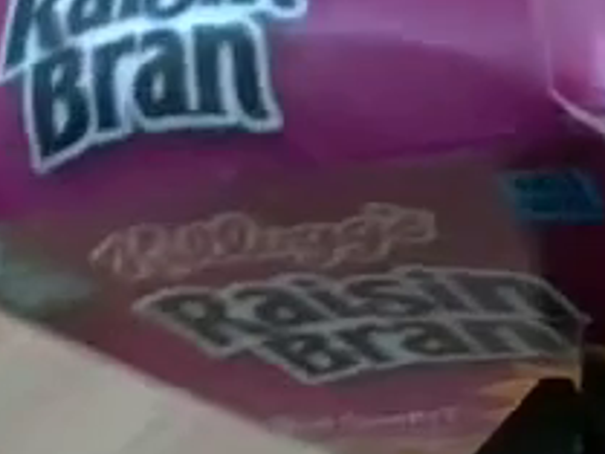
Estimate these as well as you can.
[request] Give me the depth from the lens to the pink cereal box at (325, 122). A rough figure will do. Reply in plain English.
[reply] Relative to the camera, the pink cereal box at (325, 122) sits at a depth of 7 centimeters.
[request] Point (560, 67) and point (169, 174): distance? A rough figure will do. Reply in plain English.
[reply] The distance from point (560, 67) to point (169, 174) is 3 centimeters.
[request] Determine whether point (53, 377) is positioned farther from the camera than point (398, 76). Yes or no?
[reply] yes
